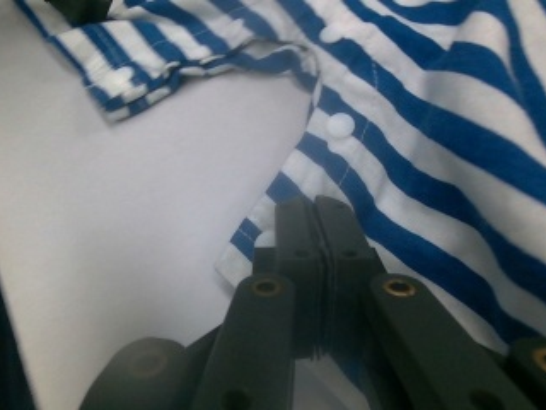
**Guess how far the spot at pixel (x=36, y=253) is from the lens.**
13.2 centimetres, roughly.

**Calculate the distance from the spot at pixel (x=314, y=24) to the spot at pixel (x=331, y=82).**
Roughly 3.3 centimetres.

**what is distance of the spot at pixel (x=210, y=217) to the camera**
12.9 centimetres, roughly.

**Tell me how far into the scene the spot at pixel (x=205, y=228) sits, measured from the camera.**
Roughly 12.7 centimetres from the viewpoint.

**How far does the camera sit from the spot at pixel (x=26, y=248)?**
Around 13.4 centimetres.

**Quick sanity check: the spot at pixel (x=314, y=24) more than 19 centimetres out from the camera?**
nope

